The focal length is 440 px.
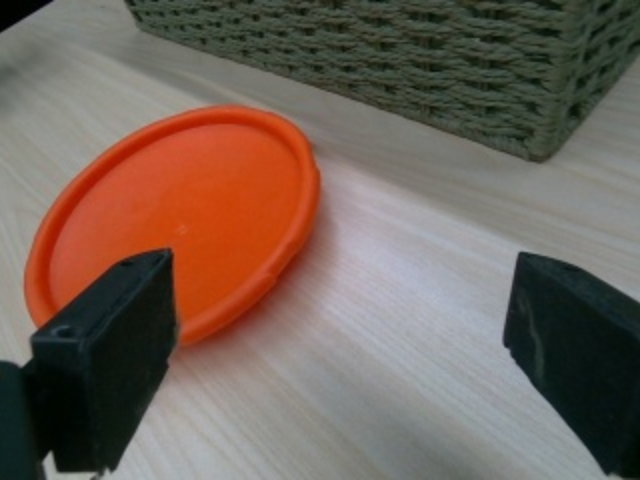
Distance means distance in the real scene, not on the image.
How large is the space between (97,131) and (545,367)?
1.047 feet

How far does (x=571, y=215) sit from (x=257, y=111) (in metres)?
0.156

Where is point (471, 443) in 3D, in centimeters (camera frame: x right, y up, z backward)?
(4.7, -6.3, -13.7)

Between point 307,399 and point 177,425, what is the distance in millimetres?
51

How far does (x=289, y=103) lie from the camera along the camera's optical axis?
26.9cm

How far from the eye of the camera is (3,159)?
31.6 centimetres

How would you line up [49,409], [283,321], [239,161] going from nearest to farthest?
[49,409] → [283,321] → [239,161]

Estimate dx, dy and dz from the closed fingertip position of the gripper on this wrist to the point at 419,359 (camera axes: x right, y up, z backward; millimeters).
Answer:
(32, -36, -44)

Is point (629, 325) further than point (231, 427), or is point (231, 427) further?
point (231, 427)

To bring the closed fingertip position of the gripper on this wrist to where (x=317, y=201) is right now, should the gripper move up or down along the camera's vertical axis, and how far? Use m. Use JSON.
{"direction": "up", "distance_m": 0.023}

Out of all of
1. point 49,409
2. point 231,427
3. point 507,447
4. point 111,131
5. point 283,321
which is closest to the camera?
point 49,409

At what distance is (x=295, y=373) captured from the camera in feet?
0.537

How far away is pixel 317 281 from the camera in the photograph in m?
0.186

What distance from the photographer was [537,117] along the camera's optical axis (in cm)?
18.0

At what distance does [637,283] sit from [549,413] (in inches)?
2.28

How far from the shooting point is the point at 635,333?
2.59 inches

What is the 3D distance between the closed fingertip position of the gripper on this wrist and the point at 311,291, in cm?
7.3

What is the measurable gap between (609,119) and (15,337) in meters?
0.299

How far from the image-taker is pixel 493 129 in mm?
198

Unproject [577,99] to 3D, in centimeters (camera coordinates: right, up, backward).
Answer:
(10.7, 5.9, -18.6)

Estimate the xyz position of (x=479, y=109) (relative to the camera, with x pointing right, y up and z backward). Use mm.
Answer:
(71, 59, -198)

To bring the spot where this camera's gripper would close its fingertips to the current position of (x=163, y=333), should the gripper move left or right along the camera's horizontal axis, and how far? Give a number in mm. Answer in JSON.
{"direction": "left", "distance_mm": 34}

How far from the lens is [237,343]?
17.7 cm

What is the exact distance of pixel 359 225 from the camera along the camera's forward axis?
0.199m

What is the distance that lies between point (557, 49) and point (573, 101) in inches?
1.37

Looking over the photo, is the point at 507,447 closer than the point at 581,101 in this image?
Yes

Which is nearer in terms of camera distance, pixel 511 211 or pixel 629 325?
pixel 629 325
